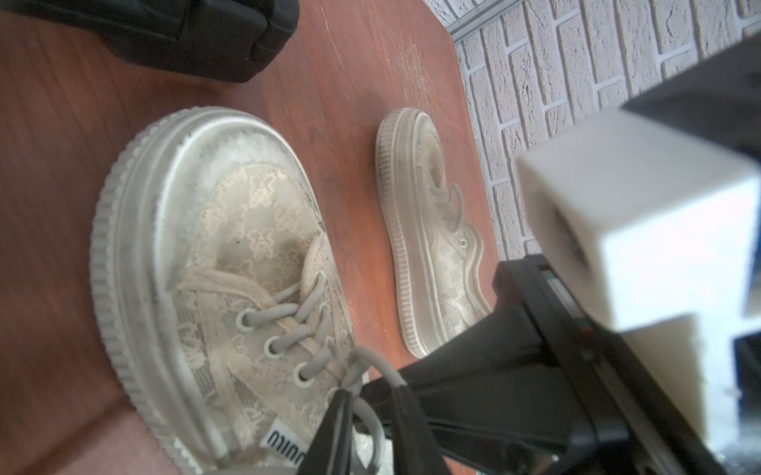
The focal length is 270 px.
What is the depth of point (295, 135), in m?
0.201
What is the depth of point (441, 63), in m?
0.523
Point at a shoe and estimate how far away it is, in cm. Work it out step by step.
Position in the image: (437, 244)
Edges: (389, 237), (468, 223)
Span in the image = √((468 − 389)² + (237 − 223)²) = 80 px
Actual span ≈ 8.0 cm
Distance from the camera = focal length × actual span ÷ span in the image = 270 × 8.0 ÷ 80 = 27.0 cm
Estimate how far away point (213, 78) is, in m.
0.149
